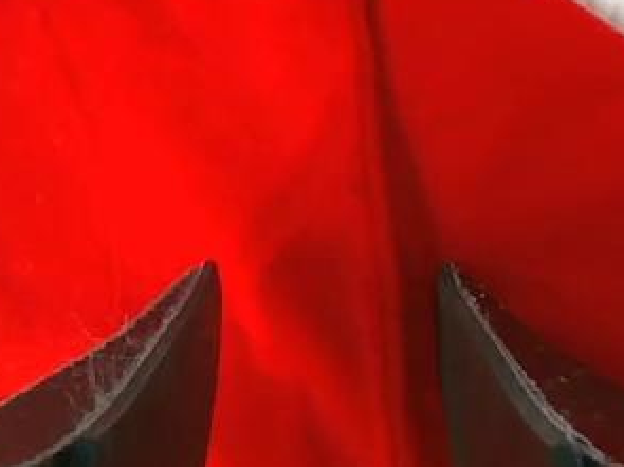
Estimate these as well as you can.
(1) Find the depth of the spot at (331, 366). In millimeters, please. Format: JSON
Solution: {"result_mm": 154}
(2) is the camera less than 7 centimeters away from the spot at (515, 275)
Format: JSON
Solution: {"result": false}
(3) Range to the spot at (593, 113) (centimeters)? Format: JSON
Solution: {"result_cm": 12.9}
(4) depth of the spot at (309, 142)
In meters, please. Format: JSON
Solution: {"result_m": 0.152}
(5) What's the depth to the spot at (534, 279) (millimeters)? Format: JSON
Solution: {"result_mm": 139}
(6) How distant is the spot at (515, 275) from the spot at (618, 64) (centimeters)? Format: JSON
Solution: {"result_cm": 3.9}
